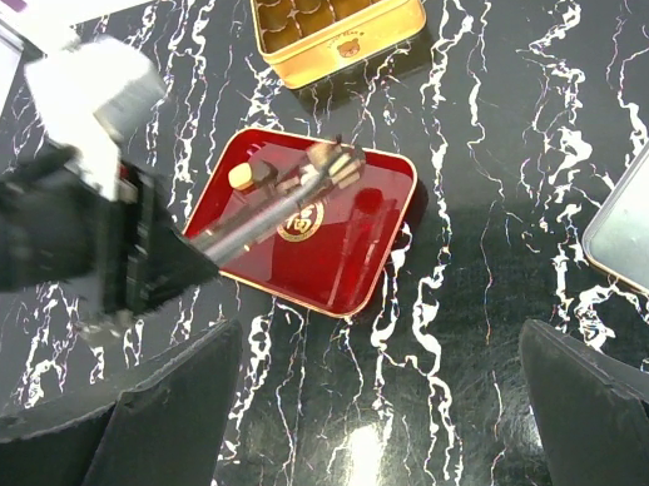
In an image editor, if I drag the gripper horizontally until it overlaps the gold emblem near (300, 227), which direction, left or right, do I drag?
left
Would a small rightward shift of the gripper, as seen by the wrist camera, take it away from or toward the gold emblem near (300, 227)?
away from
